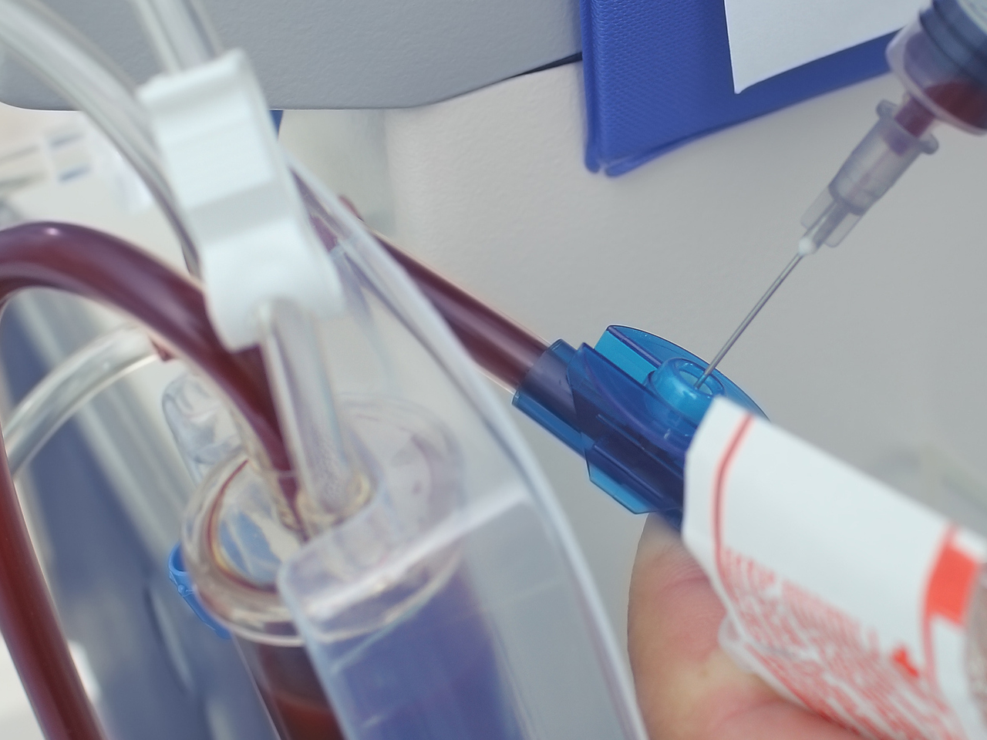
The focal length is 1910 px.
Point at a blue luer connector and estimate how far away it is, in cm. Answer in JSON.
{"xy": [628, 412], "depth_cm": 20.9}
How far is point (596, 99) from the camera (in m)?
0.241
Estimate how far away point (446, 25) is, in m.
0.227
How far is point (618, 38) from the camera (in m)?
0.236
